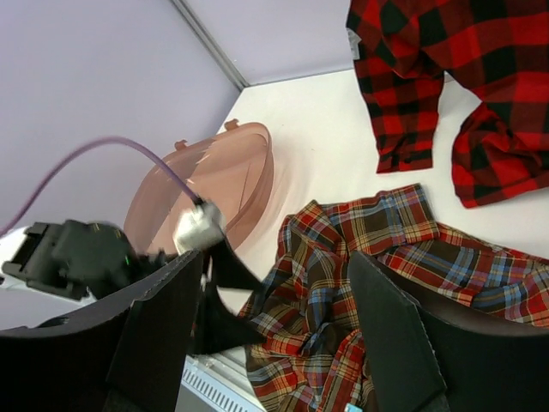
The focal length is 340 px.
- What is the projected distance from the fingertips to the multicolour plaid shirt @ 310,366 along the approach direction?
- 5.3cm more.
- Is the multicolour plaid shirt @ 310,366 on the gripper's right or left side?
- Should be right.
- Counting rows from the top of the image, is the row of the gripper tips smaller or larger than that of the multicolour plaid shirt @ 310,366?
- The row number is smaller for the gripper tips.
